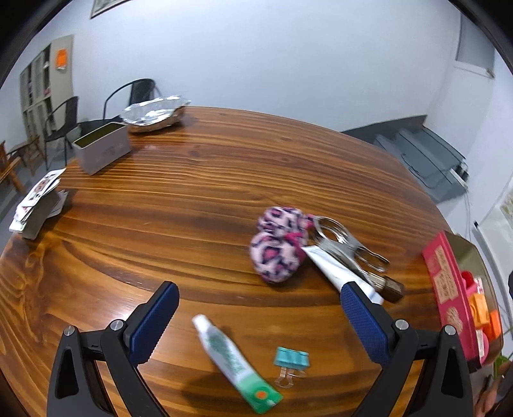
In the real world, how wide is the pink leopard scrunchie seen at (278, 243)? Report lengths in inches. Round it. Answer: The pink leopard scrunchie seen at (278, 243): about 2 in.
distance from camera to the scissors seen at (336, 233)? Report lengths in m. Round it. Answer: The scissors seen at (336, 233) sits about 0.23 m away.
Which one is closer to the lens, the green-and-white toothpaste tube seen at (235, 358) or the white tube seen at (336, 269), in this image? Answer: The green-and-white toothpaste tube.
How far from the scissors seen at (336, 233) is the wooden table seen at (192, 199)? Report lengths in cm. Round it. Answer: They're about 19 cm apart.
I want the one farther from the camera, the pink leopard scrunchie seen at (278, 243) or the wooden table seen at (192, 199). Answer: the wooden table
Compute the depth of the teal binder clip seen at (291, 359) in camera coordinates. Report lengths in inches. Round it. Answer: The camera is 5 in from the teal binder clip seen at (291, 359).
